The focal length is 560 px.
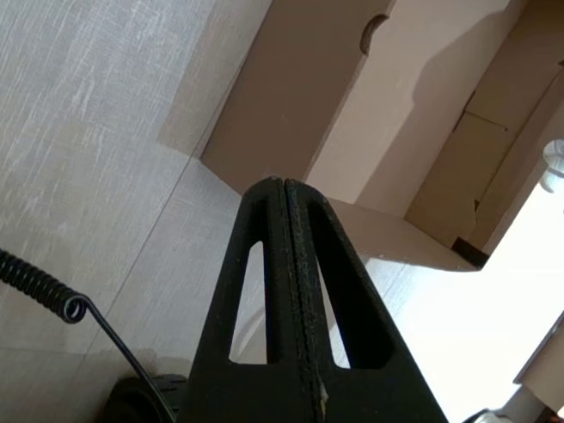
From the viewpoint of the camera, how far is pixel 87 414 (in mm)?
500

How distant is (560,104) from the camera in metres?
0.540

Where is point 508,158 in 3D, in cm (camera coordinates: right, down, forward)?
(21.7, -5.2, 56.5)

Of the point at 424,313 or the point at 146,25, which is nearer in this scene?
the point at 146,25

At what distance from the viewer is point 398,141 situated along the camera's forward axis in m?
0.570

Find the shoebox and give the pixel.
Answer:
(302, 69)

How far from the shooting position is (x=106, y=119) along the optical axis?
1.220ft

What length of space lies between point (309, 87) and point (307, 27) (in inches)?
1.70

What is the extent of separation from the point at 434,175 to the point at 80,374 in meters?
0.410

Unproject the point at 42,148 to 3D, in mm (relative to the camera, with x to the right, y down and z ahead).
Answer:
(-158, -42, 352)

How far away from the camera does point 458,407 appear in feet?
3.504

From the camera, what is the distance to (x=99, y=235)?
0.415 metres

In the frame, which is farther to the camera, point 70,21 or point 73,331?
point 73,331

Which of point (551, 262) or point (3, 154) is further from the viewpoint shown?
point (551, 262)

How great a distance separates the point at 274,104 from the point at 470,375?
31.31 inches

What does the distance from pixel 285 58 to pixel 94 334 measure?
27.5 cm

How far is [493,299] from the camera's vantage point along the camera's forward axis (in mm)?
914

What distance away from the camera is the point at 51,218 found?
1.253 ft
